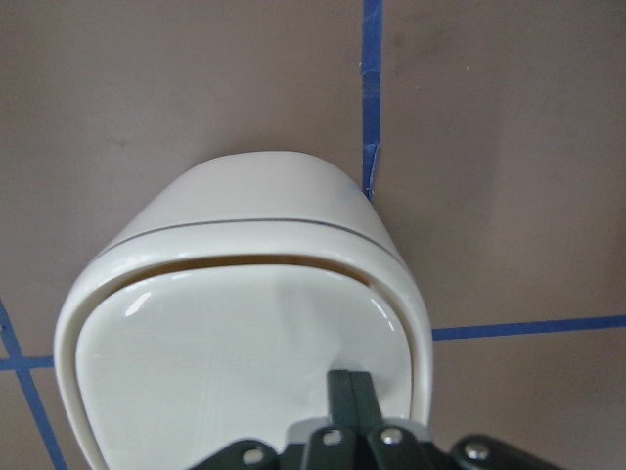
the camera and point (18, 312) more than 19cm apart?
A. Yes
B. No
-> A
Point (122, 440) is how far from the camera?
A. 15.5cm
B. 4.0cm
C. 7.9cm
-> A
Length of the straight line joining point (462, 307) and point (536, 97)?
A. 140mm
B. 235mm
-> A
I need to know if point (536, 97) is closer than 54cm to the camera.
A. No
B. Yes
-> B
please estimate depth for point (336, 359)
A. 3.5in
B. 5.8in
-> B
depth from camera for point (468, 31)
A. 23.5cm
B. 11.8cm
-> A
